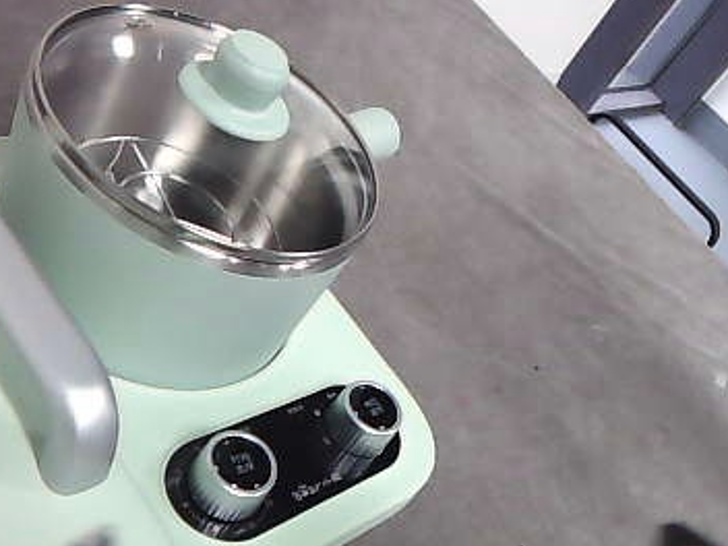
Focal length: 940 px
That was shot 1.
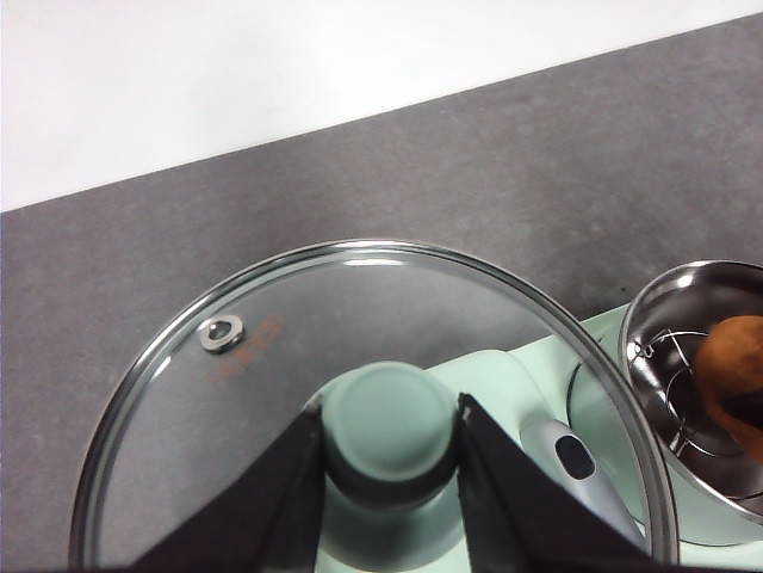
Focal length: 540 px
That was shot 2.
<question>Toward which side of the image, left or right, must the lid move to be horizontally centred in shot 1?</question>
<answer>right</answer>
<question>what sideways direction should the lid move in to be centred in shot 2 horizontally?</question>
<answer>right</answer>
